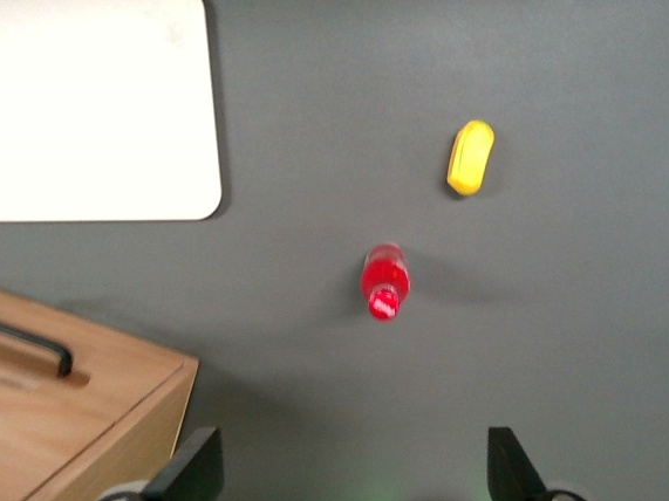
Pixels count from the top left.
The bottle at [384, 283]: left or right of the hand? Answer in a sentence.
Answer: Measured against the claw, the bottle at [384, 283] lies right.
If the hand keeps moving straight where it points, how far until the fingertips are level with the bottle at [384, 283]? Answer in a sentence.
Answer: Ignoring sideways offset, the bottle at [384, 283] is ahead of the fingertips along the gripper's pointing direction by 26.8 centimetres.
